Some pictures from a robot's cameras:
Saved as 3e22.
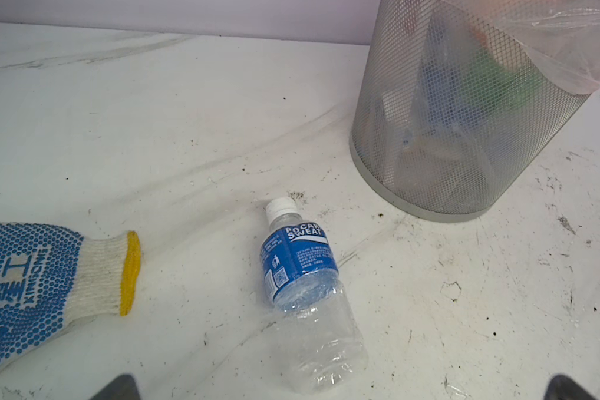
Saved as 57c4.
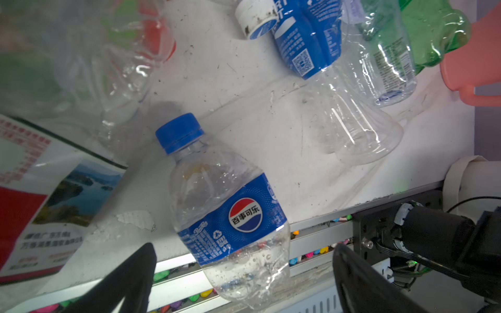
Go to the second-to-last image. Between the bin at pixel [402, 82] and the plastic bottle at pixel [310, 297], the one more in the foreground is the plastic bottle.
